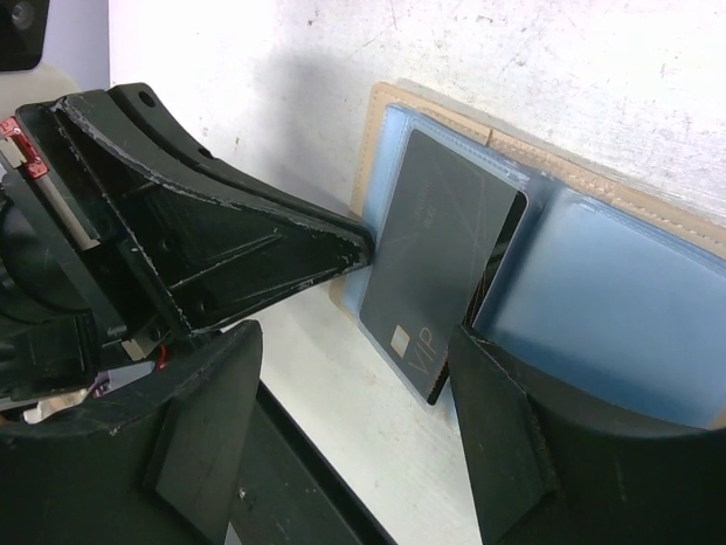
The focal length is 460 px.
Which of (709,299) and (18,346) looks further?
(18,346)

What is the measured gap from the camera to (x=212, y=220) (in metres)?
0.180

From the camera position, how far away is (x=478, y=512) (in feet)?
0.369

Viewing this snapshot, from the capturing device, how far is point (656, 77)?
113 millimetres

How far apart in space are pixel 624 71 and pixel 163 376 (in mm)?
135

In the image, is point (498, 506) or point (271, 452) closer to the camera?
point (498, 506)

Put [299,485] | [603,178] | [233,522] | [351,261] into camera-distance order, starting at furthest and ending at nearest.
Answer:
[233,522] > [299,485] > [351,261] > [603,178]

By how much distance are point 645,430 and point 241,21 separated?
0.293 m

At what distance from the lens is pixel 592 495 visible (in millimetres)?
60

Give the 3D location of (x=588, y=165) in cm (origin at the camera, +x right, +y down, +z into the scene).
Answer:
(6.3, -3.0, 12.9)

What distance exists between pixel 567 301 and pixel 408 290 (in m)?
0.062

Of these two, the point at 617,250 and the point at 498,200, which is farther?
the point at 498,200

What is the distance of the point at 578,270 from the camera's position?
0.405ft

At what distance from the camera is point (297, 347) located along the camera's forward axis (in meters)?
0.264

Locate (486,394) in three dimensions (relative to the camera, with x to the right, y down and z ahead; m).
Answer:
(0.029, 0.028, 0.106)

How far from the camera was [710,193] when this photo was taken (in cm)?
10.7

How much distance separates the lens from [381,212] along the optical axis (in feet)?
0.604

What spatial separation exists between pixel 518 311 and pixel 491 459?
5.1 cm

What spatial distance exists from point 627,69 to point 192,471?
14.0 centimetres

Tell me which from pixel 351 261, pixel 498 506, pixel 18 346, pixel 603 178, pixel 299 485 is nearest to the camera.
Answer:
pixel 498 506

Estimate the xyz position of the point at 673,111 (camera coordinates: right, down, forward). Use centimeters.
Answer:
(7.6, -3.9, 11.1)

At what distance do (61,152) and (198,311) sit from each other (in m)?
0.076

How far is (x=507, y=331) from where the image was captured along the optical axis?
0.142m
